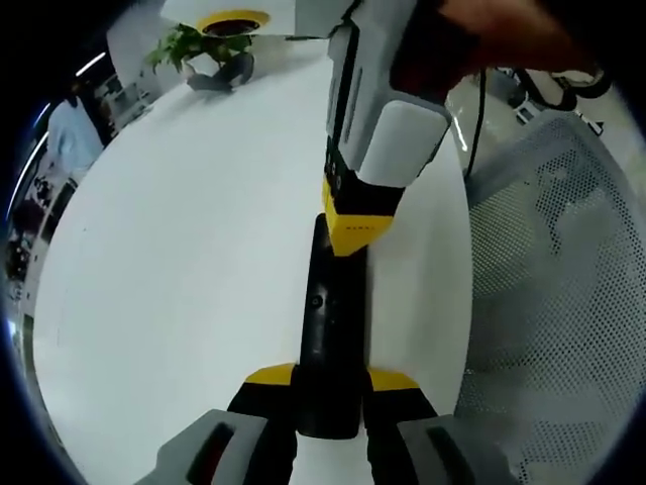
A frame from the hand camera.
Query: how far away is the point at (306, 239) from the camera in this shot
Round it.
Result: 16 centimeters
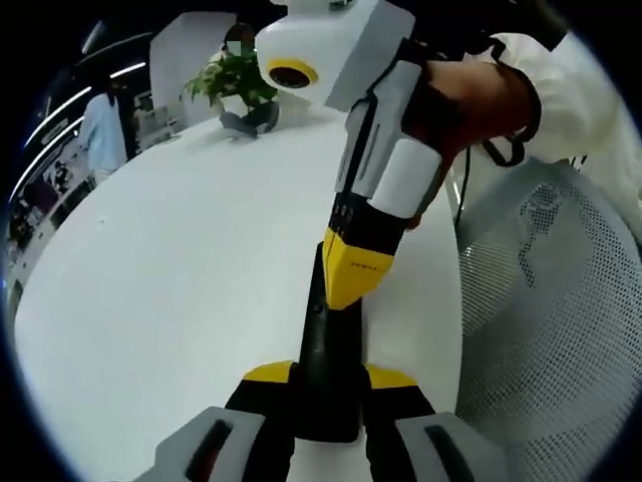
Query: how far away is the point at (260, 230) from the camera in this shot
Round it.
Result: 21 centimeters
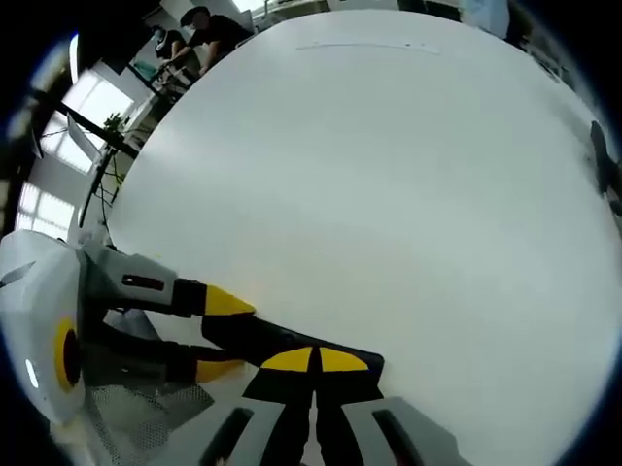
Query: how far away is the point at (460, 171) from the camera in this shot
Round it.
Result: 13 centimeters
